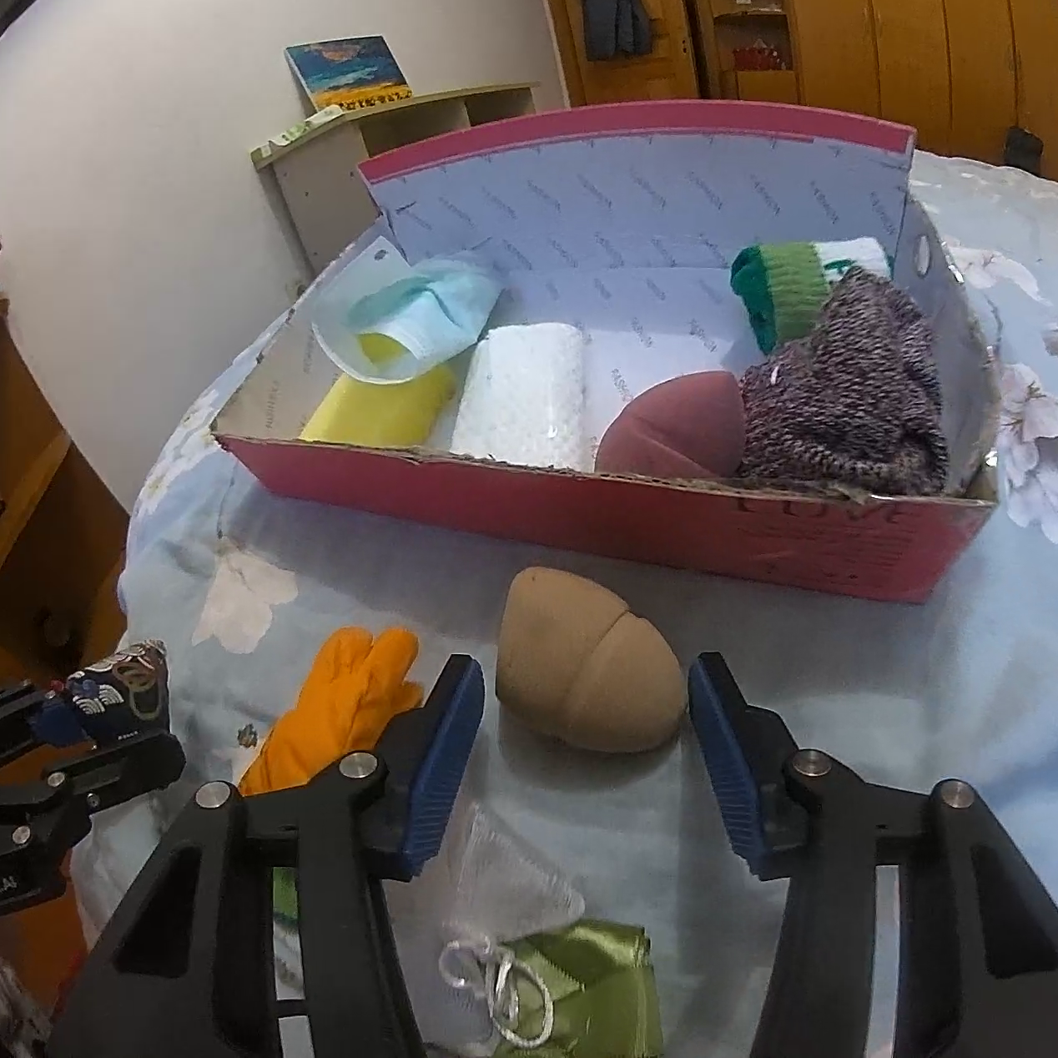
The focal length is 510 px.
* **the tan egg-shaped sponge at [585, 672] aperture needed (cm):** 4.7
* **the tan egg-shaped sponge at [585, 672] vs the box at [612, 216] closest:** tan egg-shaped sponge
